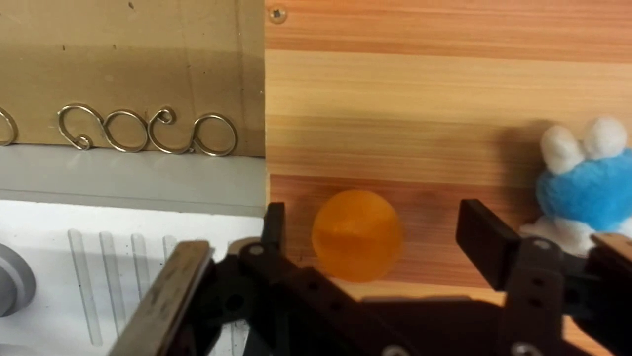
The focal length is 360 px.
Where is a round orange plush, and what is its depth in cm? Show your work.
Position in the image: (358, 235)
Edge pixels: (357, 189), (357, 282)
Size in pixels = 282 - 189 = 93 px
Actual size ≈ 5.1 cm
Depth = focal length · actual size / size in pixels = 360 · 5.1 / 93 = 19.7 cm
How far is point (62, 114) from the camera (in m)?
0.292
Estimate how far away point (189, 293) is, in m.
0.095
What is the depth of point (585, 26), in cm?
16.8
